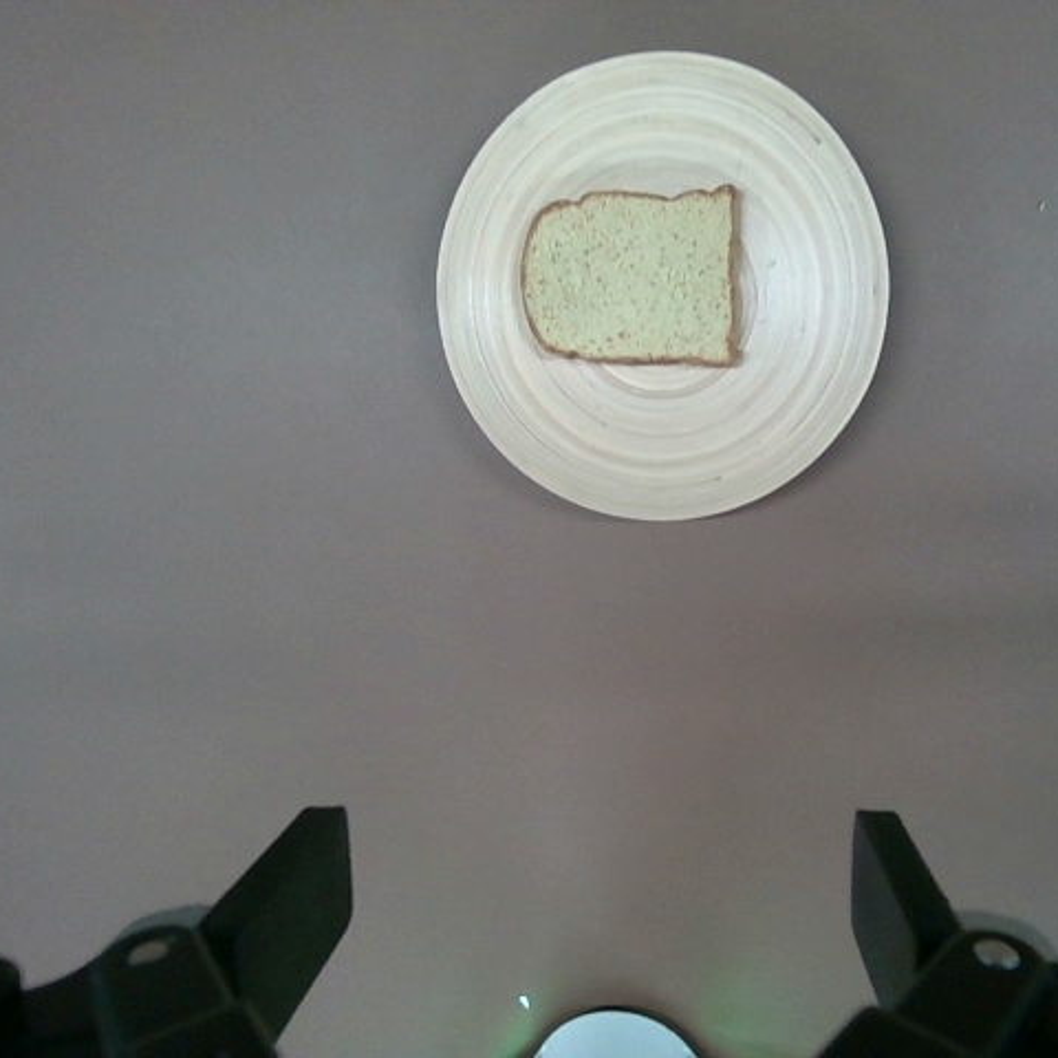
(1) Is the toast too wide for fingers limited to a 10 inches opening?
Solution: nope
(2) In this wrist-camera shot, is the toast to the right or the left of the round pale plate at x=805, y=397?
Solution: left
